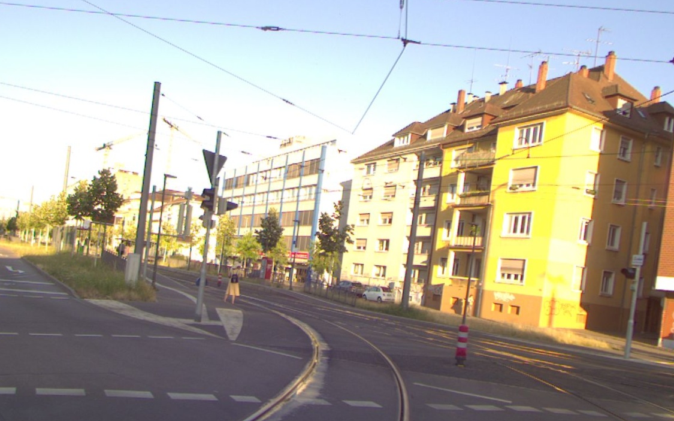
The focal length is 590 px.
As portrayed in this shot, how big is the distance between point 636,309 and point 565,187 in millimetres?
11773

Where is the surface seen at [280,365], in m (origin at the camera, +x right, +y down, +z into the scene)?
(-0.91, 2.38, 9.24)

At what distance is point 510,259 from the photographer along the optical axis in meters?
46.3

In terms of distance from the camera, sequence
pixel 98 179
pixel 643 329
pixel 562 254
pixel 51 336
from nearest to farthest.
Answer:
pixel 51 336 < pixel 98 179 < pixel 562 254 < pixel 643 329

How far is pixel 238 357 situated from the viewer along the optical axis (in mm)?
9361

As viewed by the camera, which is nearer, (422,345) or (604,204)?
(422,345)

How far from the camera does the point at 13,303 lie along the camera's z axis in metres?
13.1

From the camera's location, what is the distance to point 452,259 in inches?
2025

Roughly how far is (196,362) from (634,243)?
4638 centimetres

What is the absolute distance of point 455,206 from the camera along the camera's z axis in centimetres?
5188

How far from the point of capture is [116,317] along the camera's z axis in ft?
42.0

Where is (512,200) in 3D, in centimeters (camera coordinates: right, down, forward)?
(1315, -56, 4695)

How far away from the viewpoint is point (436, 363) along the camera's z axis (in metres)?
11.9

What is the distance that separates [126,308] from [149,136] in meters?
11.3

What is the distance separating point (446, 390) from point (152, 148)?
18827 millimetres

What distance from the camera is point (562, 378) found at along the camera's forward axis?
12.5m

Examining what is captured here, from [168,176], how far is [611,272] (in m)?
36.1

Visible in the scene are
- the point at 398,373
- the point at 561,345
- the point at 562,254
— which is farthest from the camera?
the point at 562,254

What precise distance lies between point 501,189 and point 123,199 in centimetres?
2919

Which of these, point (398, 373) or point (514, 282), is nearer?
point (398, 373)

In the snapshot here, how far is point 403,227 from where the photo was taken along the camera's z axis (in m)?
61.7

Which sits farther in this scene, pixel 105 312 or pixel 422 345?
pixel 422 345

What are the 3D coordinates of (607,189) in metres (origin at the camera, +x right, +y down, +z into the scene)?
(19.64, -1.29, 46.38)
